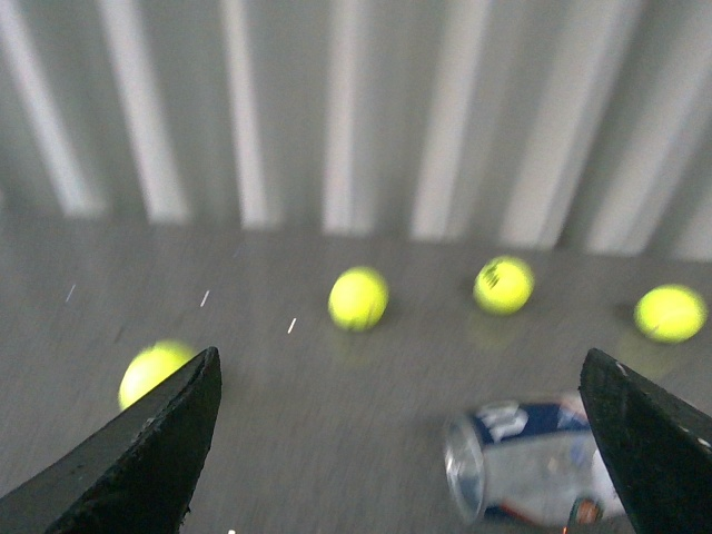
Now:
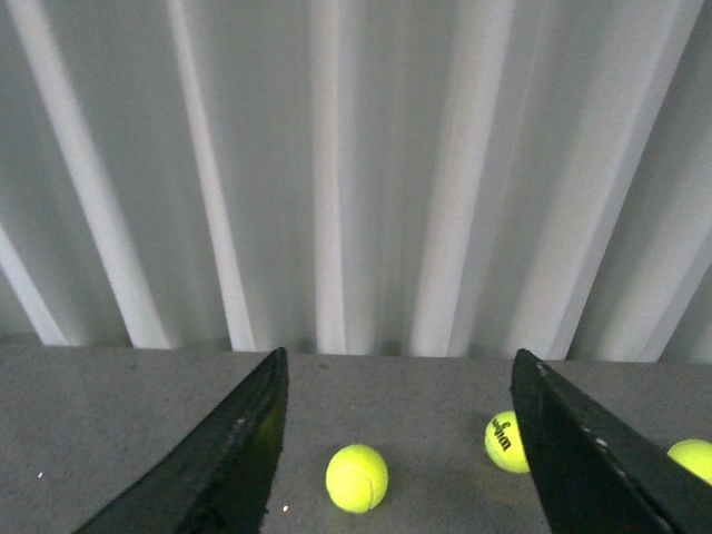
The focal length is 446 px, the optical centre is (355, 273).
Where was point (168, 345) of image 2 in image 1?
[185, 210]
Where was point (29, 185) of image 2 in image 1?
[65, 37]
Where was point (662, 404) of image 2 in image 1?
[639, 283]
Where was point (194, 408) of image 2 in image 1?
[208, 258]
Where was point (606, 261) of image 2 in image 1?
[597, 146]
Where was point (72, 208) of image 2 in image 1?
[104, 65]
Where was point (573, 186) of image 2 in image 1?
[569, 59]
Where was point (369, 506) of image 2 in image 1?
[368, 320]
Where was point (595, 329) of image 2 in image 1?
[583, 220]
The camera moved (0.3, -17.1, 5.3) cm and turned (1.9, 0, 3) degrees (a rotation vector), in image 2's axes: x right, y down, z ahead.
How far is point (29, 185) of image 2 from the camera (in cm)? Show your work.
Same point in image 1: (65, 37)
Lens distortion: small
With the camera's turn undone = (65, 37) rotated by (-1.9, 0, -3) degrees = (58, 71)
Shift in y = 71 - 185 = -114 px
Pixels from centre = 71 - 273 = -202 px
Depth = (focal length × move down - pixels from centre × move ahead) / shift = (446 × (-17.1) - (-202) × 5.3) / (-114) = (-7626.6 - (-1070.6)) / (-114) = -6556 / (-114) = 57.5 cm
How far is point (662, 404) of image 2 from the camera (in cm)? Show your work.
Same point in image 1: (639, 283)
Lens distortion: small
With the camera's turn undone = (639, 283) rotated by (-1.9, 0, -3) degrees = (640, 283)
Shift in y = 283 - 404 = -121 px
Pixels from centre = 283 - 273 = 10 px
Depth = (focal length × move down - pixels from centre × move ahead) / shift = (446 × (-17.1) - 10 × 5.3) / (-121) = (-7626.6 - 53) / (-121) = -7679.6 / (-121) = 63.5 cm
